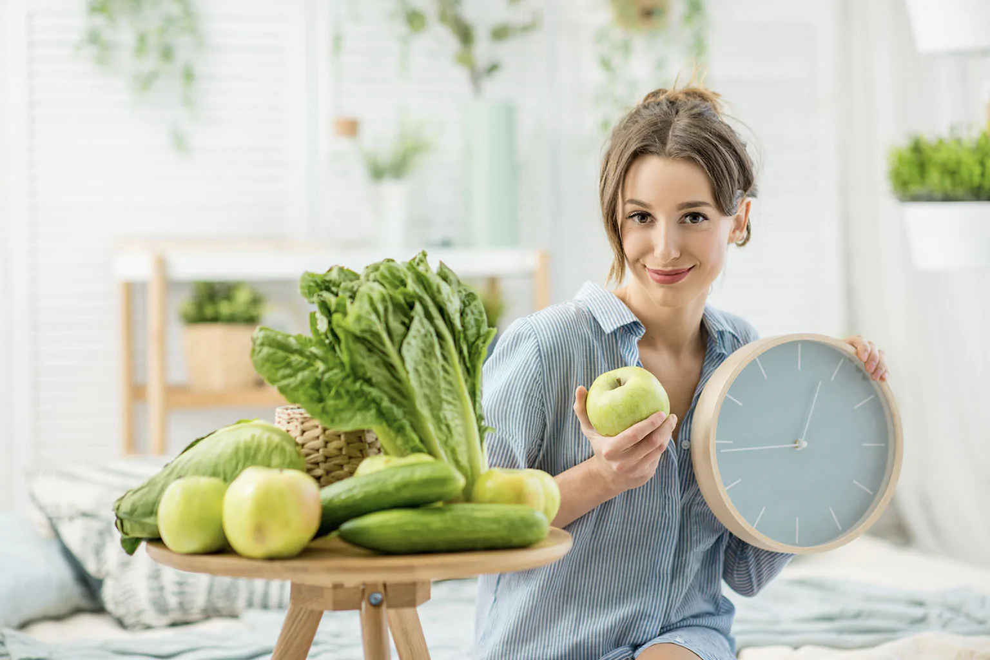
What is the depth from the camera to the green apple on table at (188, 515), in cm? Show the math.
Edge pixels: (192, 476), (192, 554)
Real size across the line of sight ≈ 6.7 cm
Size in the image = 554 - 476 = 78 px
Focal length ≈ 2350 px
Distance from the camera = focal length · real size / size in the image = 2350 · 6.7 / 78 = 201.9 cm
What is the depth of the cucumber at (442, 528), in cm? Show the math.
Edge pixels: (338, 534), (548, 522)
Real size across the line of sight ≈ 18.2 cm
Size in the image = √((548 - 338)² + (534 - 522)²) = 210 px
Distance from the camera = focal length · real size / size in the image = 2350 · 18.2 / 210 = 203.7 cm
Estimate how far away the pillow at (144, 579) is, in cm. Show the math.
Edge pixels: (31, 480), (287, 603)
Real size across the line of sight ≈ 39.6 cm
Size in the image = √((287 - 31)² + (603 - 480)²) = 284 px
Distance from the camera = focal length · real size / size in the image = 2350 · 39.6 / 284 = 327.7 cm
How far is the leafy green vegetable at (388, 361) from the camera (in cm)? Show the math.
Edge pixels: (252, 336), (484, 455)
Real size across the line of sight ≈ 23.4 cm
Size in the image = √((484 - 252)² + (455 - 336)²) = 261 px
Distance from the camera = focal length · real size / size in the image = 2350 · 23.4 / 261 = 210.7 cm
